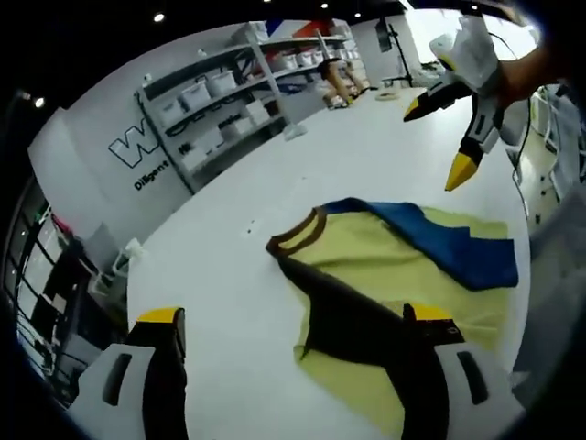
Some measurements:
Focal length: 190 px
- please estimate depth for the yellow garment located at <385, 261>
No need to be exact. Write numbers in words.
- twenty-seven centimetres
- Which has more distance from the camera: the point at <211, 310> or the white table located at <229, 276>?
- the white table located at <229, 276>
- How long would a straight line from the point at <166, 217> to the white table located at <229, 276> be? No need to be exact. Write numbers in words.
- two hundred thirty-two centimetres
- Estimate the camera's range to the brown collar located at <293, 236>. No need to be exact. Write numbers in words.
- thirty-eight centimetres
